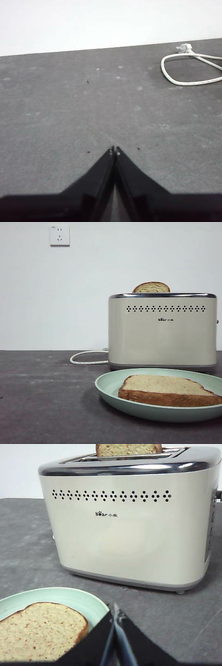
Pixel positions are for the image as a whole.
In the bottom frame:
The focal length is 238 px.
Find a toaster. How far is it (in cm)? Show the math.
Pixel: (132, 539)
Edges: (45, 502), (212, 522)
Size in the image = sqrt((212 - 45)^2 + (522 - 502)^2) = 168 px
Physical size ≈ 23.2 cm
Depth = focal length * physical size / size in the image = 238 * 23.2 / 168 = 32.9 cm
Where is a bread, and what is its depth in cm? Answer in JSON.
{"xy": [16, 636], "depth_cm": 27.2}
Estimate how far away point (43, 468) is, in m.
0.325
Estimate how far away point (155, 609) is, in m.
0.326
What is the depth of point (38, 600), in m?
0.347
